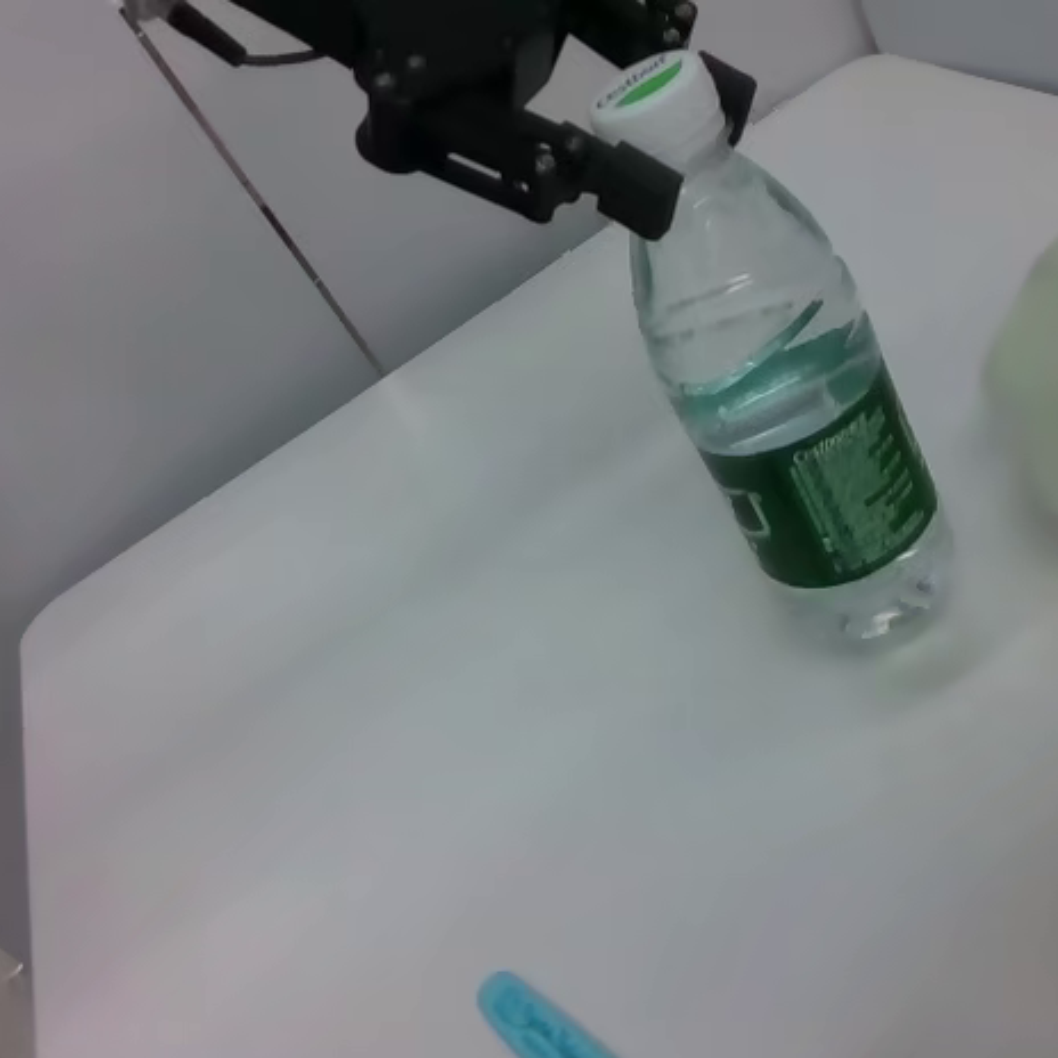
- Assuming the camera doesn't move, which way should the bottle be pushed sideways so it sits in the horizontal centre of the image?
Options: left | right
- left
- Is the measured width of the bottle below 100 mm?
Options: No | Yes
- Yes
